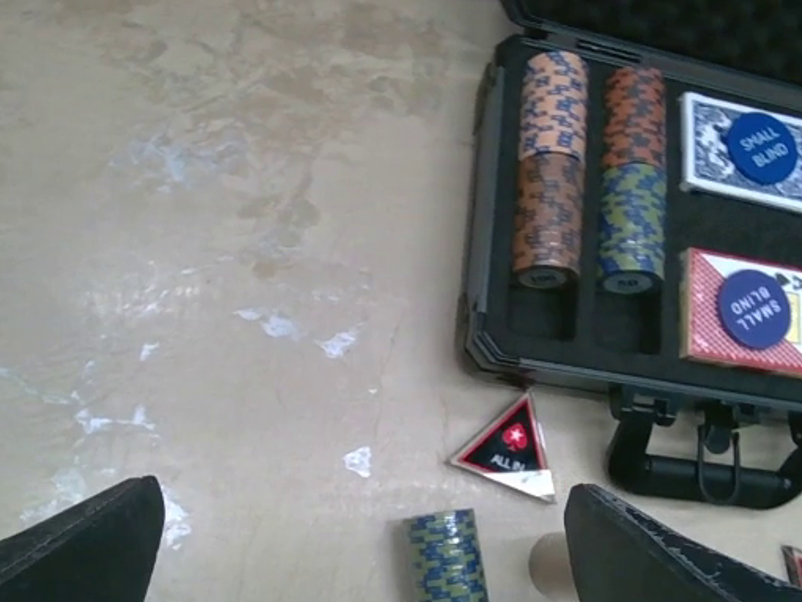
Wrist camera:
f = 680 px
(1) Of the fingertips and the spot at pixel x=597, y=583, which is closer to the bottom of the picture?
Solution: the spot at pixel x=597, y=583
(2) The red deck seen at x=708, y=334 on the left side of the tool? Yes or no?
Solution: no
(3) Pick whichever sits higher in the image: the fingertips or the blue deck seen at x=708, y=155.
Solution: the blue deck seen at x=708, y=155
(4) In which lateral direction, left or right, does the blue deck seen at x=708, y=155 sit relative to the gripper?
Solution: right
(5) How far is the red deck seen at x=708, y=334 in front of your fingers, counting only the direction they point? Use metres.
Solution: 0.195
